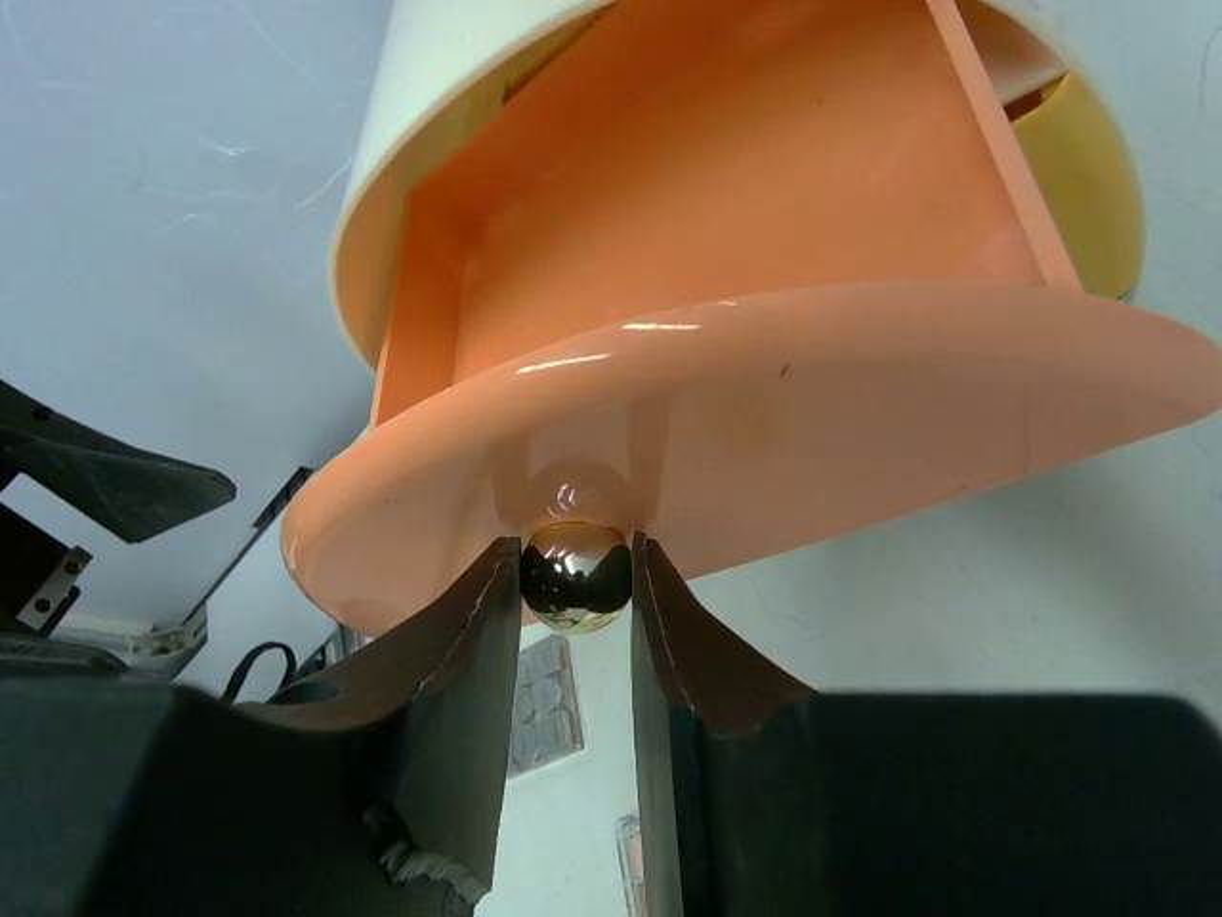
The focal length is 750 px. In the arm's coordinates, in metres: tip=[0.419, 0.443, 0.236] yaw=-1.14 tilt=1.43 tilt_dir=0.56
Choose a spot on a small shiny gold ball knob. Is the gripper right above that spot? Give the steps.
Small shiny gold ball knob: at (575, 577)
Where the gripper would land: (580, 552)
Offset right in the image ≈ 0.005 m
Offset up in the image ≈ -0.009 m
Image right, in the arm's axes = (cos(yaw), sin(yaw)) = (cos(-1.14), sin(-1.14)) = (0.418, -0.909)
Image up, in the arm's axes = (-sin(yaw), cos(yaw)) = (0.909, 0.418)
Move = offset right × image right + offset up × image up = 0.005 × (0.418, -0.909) + (-0.009) × (0.909, 0.418) = (-0.006, -0.008) m
New position = tip + move = (0.419, 0.443) + (-0.006, -0.008) = (0.413, 0.435) m
Distance to move = √((-0.006)² + (-0.008)²) = 0.010 m
Lined up (within 0.02 m)? 0.010 < 0.02, so yes
